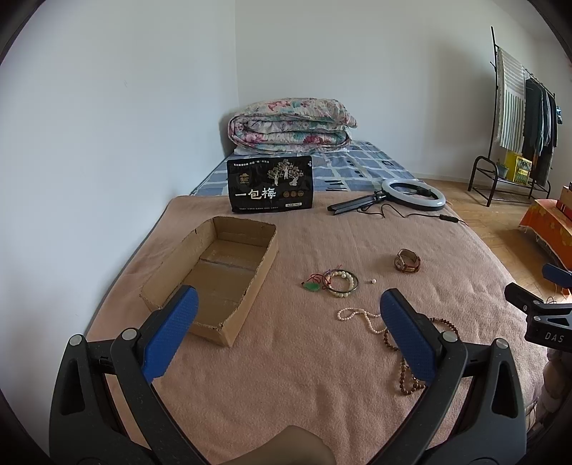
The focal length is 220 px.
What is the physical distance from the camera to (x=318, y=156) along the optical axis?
116.6 centimetres

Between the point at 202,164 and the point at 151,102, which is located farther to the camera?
the point at 202,164

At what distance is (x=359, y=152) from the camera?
4.187 feet

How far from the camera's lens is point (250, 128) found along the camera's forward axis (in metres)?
1.168

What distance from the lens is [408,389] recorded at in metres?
0.202

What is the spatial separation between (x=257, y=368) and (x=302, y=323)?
0.329ft

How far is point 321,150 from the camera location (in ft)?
4.037

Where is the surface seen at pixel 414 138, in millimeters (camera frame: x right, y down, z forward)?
(1103, -750, 1572)

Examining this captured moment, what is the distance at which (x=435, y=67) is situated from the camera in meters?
1.200

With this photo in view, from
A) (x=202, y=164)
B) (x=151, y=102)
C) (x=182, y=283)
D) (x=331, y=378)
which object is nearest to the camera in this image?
(x=331, y=378)

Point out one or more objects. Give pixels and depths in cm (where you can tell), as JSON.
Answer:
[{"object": "box", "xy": [218, 275], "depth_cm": 40.4}, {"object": "black bag", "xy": [270, 184], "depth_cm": 59.4}, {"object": "folded quilt", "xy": [291, 122], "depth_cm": 114.8}, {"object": "ring light", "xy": [413, 193]}]

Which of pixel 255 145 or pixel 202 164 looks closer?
pixel 202 164

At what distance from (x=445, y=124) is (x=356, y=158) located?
1.236 m

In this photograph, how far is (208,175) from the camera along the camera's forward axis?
100.2cm

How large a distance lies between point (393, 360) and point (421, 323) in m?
0.254

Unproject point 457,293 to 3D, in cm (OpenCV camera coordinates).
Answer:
(33.9, 13.7, 32.7)

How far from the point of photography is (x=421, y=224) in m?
0.545

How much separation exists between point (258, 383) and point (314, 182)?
724 mm
